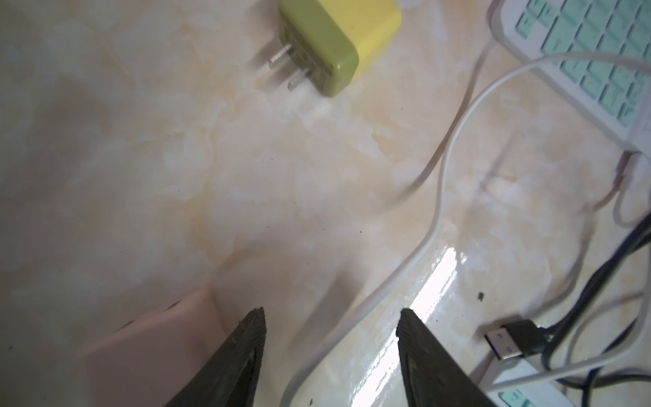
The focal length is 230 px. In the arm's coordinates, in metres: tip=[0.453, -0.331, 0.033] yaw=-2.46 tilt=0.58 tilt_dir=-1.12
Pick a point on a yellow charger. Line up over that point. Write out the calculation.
Yellow charger: at (335, 34)
Going straight down, the gripper lands at: (322, 305)
Gap right in the picture: about 0.003 m
Gap up in the picture: about 0.116 m
Picture right, in the arm's axes = (cos(yaw), sin(yaw)) = (cos(-2.46), sin(-2.46)) = (-0.777, -0.630)
Picture up, in the arm's axes = (-sin(yaw), cos(yaw)) = (0.630, -0.777)
Move = gap right * picture right + gap up * picture up = 0.003 * (-0.777, -0.630) + 0.116 * (0.630, -0.777) = (0.071, -0.092) m
New position = tip + move = (0.453, -0.331) + (0.071, -0.092) = (0.524, -0.423) m
Length of the move = sqrt(0.071^2 + (-0.092)^2) = 0.116 m
Lined up to begin with (within 0.02 m)? 0.116 >= 0.02, so no
